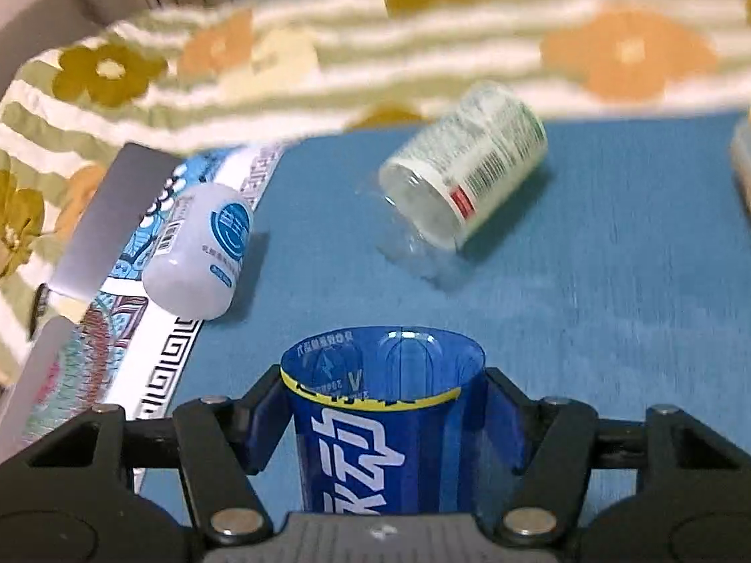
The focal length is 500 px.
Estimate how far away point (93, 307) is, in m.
0.353
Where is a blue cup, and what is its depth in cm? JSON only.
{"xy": [368, 443], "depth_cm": 11.1}
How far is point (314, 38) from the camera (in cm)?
93.7
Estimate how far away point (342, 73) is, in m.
0.829
